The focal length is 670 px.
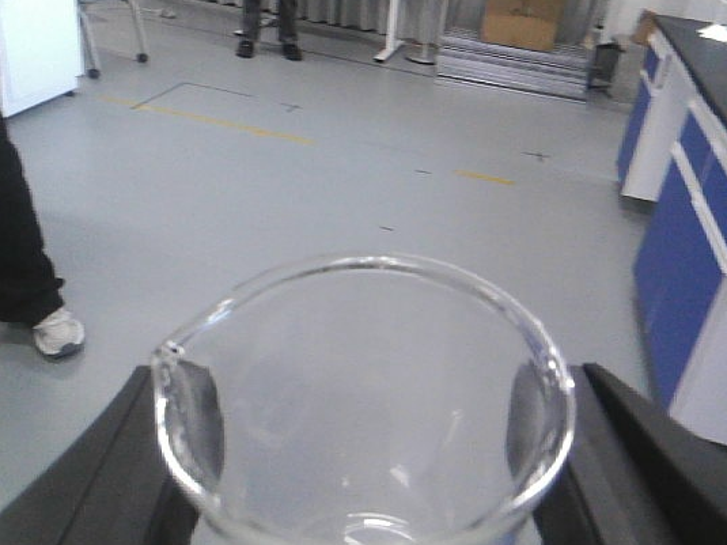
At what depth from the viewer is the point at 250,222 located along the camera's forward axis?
94.47 inches

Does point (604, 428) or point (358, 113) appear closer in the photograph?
point (604, 428)

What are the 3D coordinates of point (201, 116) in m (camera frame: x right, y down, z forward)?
(-0.794, -0.769, 3.268)

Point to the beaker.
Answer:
(368, 407)

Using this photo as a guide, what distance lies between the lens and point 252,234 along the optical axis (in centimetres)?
232.5

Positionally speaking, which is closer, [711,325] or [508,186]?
[711,325]

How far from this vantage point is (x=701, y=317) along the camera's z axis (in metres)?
1.51

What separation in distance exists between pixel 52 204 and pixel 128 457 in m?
2.50

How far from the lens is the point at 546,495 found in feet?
0.31

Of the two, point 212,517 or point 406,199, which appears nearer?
point 212,517

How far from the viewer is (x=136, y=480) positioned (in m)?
0.09

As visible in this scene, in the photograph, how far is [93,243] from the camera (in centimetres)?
215.8

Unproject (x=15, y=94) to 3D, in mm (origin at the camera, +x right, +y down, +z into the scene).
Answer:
(-1508, -775, 2905)

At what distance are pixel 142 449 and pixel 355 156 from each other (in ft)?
9.90

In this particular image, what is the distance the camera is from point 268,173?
2.78 m

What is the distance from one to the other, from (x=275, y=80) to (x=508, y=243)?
2.05 m

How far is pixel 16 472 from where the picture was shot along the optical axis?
1394 millimetres

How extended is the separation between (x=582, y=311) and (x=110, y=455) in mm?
2197
